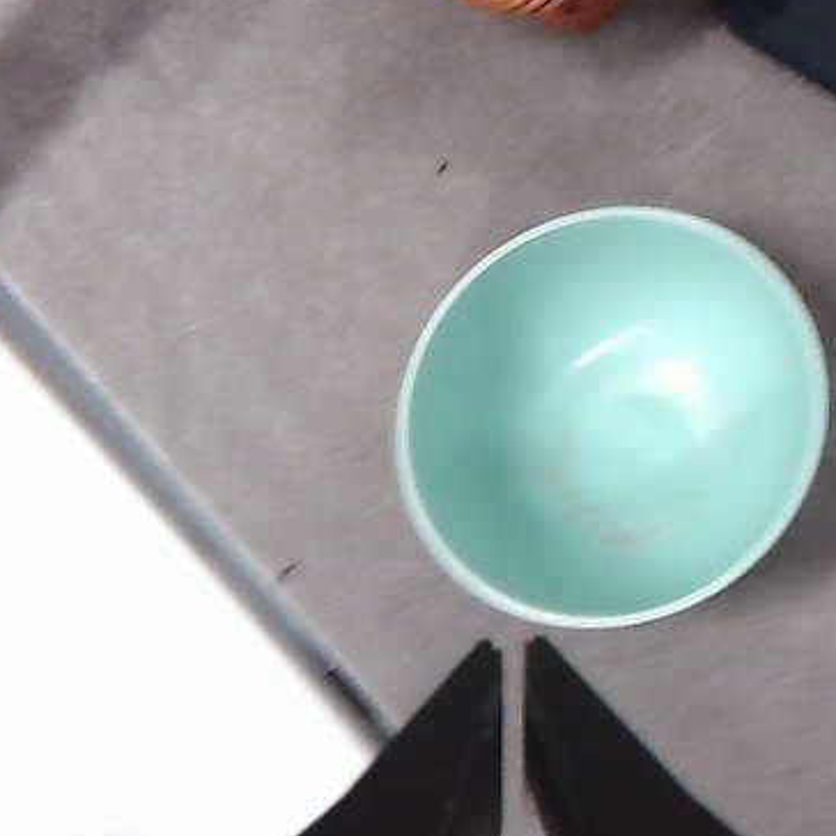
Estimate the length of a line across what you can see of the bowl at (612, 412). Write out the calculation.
Physical size ≈ 11.9 cm
Opposite edges: (397, 434), (827, 401)
Apparent size = √((827 - 397)² + (434 - 401)²) = 431 px
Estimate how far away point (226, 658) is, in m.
0.360
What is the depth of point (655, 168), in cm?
36.1
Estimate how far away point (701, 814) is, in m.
0.083
